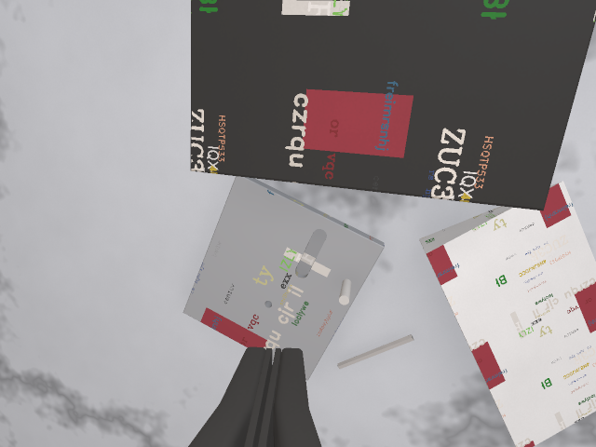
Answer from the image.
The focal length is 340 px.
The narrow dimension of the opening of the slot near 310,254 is 8 mm.
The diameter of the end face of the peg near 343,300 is 5 mm.
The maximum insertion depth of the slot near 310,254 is 5 mm.
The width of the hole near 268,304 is 5 mm.
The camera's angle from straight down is 18 deg.
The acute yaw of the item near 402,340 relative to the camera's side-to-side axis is 32 deg.
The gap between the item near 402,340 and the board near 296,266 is 11 mm.
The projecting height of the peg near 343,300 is 21 mm.
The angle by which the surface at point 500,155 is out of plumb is 90 deg.
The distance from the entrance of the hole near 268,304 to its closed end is 7 mm.
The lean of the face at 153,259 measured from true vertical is 90 deg.
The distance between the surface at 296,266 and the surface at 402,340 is 75 mm.
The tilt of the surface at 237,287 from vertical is 90 deg.
